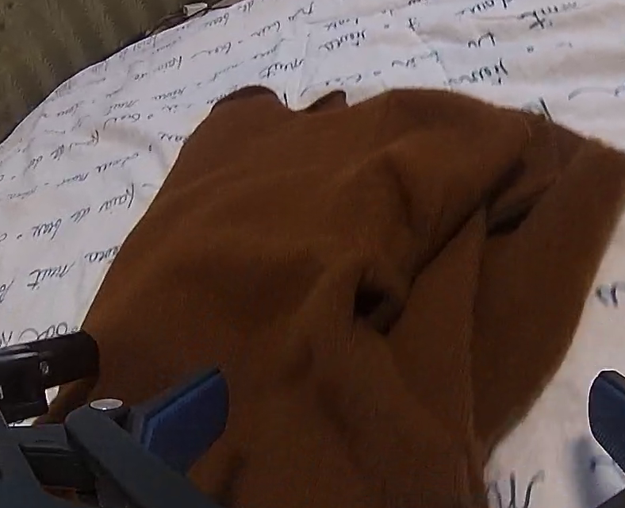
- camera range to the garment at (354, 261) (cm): 18
